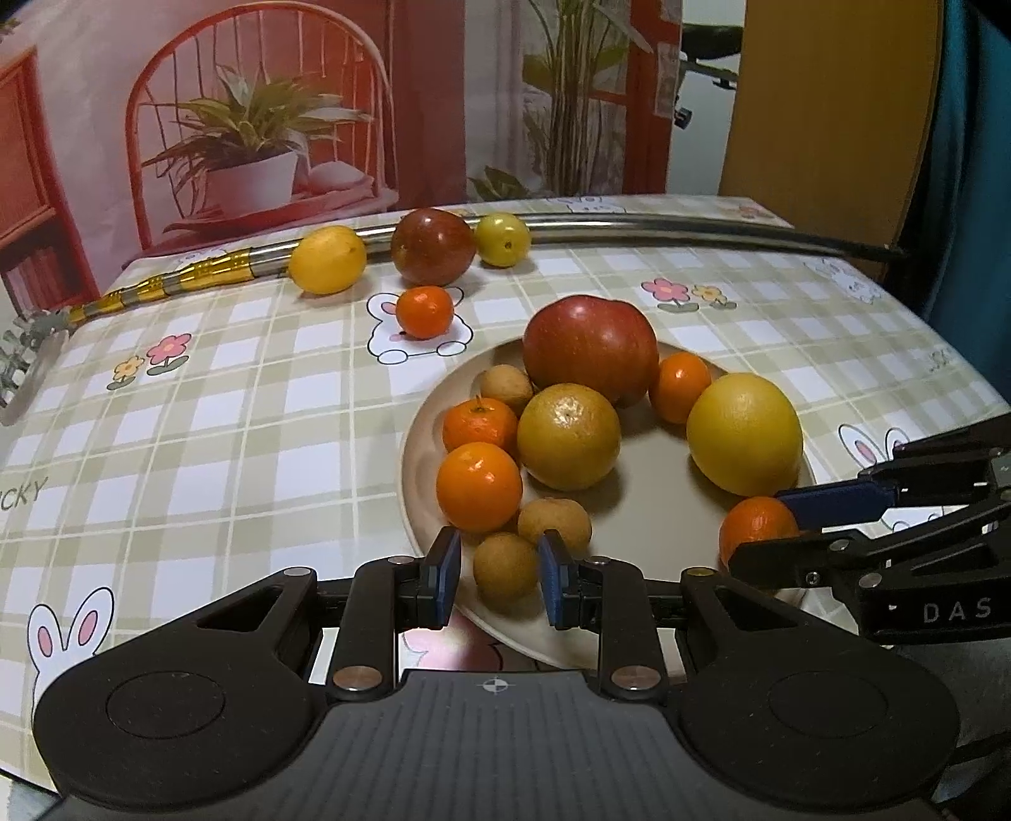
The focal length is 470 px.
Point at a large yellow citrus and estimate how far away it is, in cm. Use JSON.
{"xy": [744, 434], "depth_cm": 18.2}
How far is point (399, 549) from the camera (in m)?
0.197
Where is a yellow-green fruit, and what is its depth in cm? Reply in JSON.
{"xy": [503, 239], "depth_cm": 36.1}
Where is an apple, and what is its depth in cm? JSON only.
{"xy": [591, 351], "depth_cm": 21.3}
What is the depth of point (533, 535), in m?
0.168
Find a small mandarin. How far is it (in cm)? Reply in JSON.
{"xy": [425, 311], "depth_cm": 29.2}
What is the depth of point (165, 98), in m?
0.420
